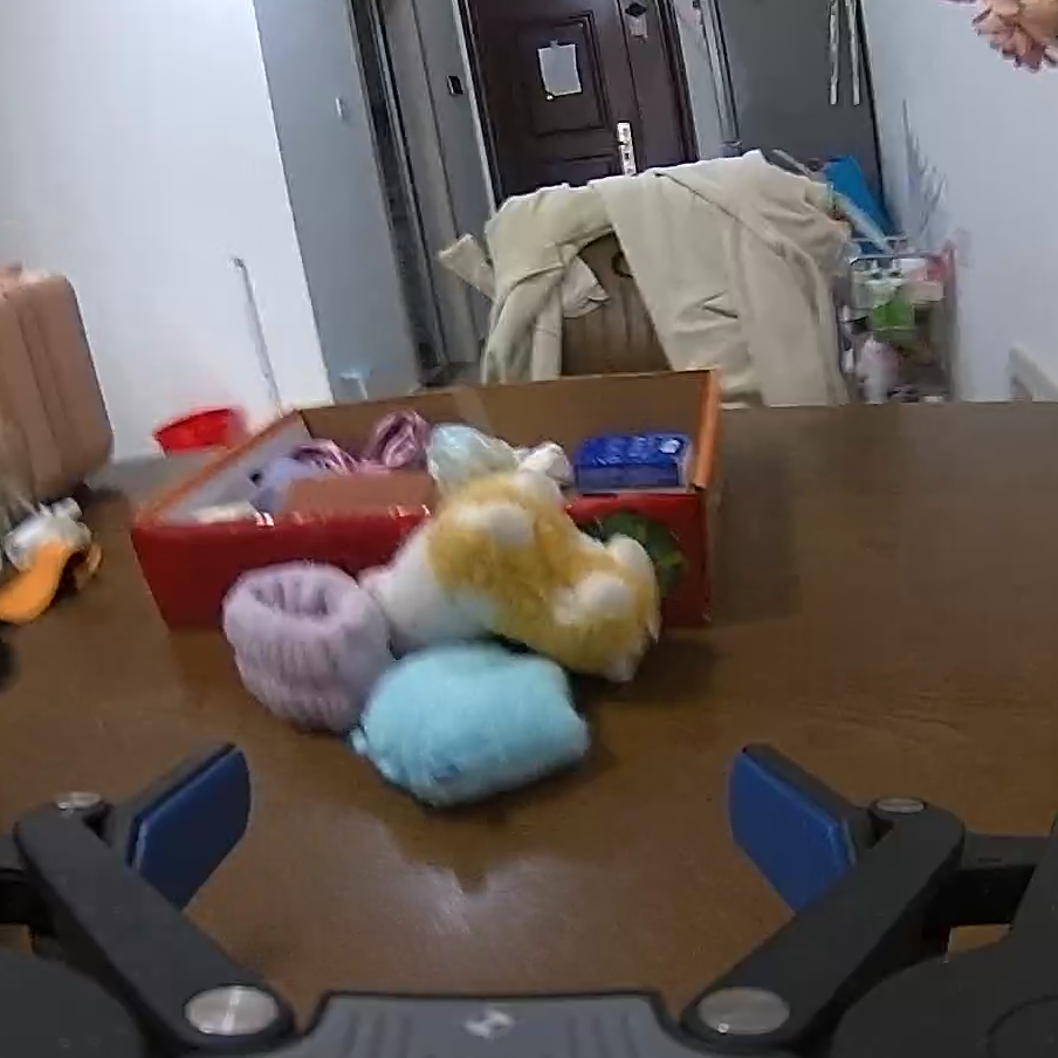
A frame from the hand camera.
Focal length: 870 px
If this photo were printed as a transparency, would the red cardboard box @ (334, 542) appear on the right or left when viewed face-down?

Right.

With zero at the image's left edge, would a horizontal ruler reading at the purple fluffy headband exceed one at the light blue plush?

No.

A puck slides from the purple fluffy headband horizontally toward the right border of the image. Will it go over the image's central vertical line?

Yes.

